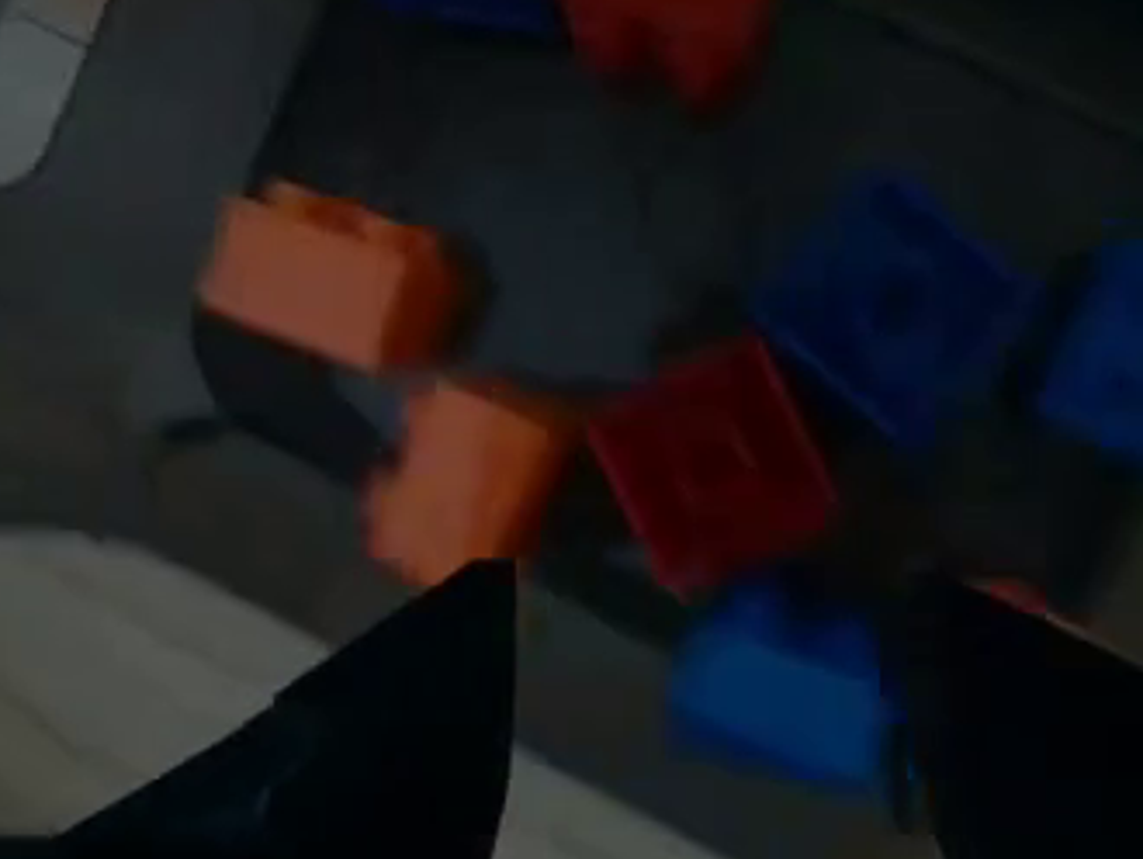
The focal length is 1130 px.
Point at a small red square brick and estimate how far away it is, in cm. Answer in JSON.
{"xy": [715, 458], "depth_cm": 18.1}
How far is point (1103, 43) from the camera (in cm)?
19.0
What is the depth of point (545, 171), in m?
0.21
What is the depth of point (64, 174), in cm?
22.7
